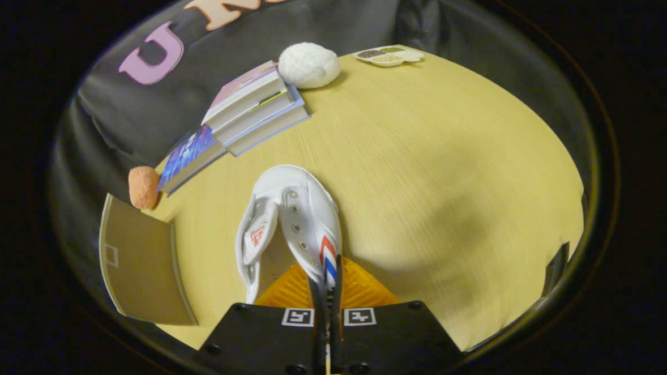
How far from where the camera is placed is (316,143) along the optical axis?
0.862ft

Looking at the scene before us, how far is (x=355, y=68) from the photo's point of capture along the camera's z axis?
0.375 meters

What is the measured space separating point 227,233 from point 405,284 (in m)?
0.229

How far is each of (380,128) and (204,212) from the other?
0.320 m

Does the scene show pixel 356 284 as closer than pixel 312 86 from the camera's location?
Yes

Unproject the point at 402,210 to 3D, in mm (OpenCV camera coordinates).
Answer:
(68, 26, 172)

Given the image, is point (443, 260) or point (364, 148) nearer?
point (443, 260)

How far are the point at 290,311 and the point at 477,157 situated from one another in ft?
0.811

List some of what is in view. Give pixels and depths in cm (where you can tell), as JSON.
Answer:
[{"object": "white shoe", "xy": [292, 215]}, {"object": "table", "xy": [443, 165], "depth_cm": 18.4}]

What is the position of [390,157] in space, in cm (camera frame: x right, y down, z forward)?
(6.8, -4.0, 21.0)

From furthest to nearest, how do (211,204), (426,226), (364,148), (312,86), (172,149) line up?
(172,149), (312,86), (211,204), (364,148), (426,226)

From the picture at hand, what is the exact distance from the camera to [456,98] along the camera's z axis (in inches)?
9.17

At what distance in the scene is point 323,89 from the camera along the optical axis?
35.1 cm

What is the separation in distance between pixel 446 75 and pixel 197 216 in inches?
23.42

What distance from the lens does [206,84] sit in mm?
448

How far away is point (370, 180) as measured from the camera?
202 mm

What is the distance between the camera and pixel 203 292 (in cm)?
17.8

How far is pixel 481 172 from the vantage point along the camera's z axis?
163 mm
